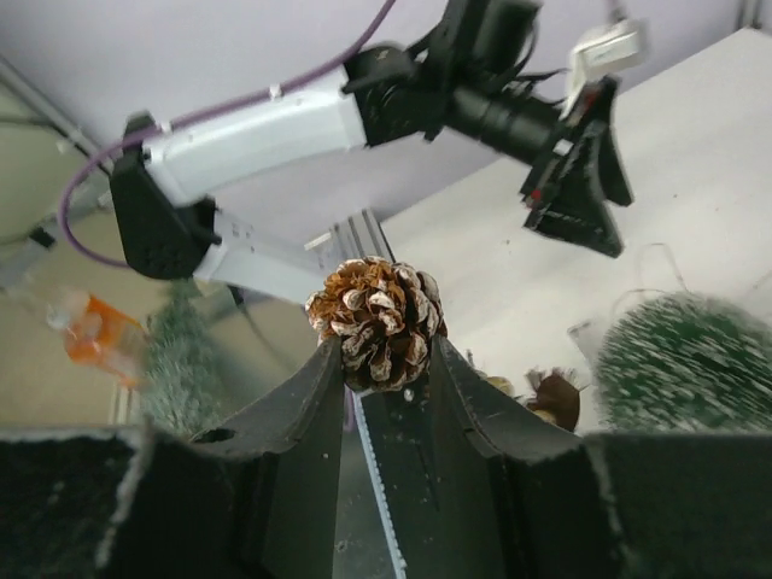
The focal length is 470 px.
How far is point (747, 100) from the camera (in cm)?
70.2
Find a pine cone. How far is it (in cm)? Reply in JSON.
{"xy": [379, 304], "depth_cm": 13.7}
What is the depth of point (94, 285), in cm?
86.8
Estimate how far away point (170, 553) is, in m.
0.035
